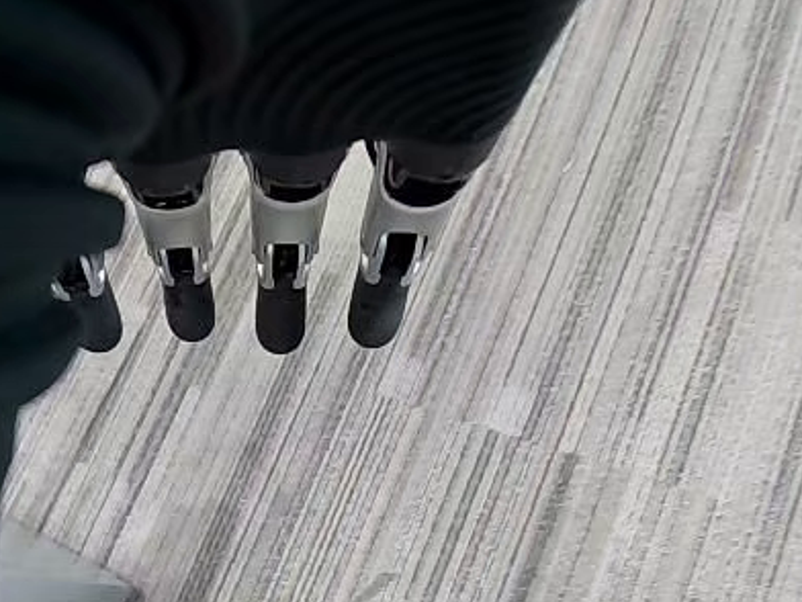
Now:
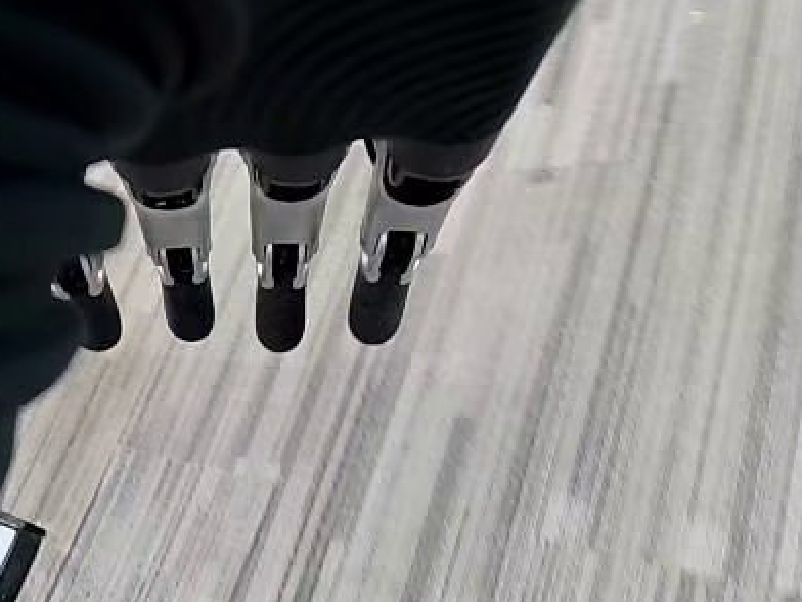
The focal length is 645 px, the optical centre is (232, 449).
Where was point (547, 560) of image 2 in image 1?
[379, 413]
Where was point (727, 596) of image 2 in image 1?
[519, 452]
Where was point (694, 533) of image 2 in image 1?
[505, 396]
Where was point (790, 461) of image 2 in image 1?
[597, 339]
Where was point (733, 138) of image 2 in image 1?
[621, 14]
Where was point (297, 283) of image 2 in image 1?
on the gripper
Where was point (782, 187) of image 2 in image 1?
[652, 73]
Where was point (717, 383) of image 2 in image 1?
[553, 261]
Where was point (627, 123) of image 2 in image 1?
out of view
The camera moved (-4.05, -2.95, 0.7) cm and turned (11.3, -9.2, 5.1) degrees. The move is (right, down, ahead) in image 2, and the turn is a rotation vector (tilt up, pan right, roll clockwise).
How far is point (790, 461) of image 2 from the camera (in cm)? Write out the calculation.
Same point in image 1: (597, 339)
Lens distortion: small
With the camera's turn undone = (597, 339) rotated by (-11.3, 9.2, -5.1) degrees = (732, 423)
Shift in x = 732 - 790 = -58 px
Pixels from centre = 732 - 232 = 500 px
Depth = (focal length * move right - pixels from centre * move ahead) / shift = (645 * (-4.05) - 500 * 0.7) / (-58) = (-2612.25 - 350) / (-58) = -2962.25 / (-58) = 51.1 cm
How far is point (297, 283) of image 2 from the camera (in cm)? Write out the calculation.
Same point in image 1: it moves with the camera, so can't triangulate
Depth: about 17.6 cm
